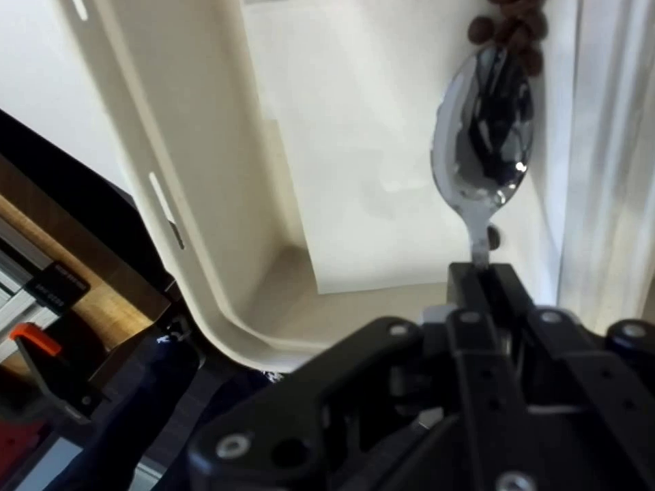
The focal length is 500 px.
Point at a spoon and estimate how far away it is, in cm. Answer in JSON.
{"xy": [482, 142], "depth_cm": 16.0}
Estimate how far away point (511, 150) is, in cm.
16.2
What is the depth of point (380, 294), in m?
0.237
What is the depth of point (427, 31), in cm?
16.8
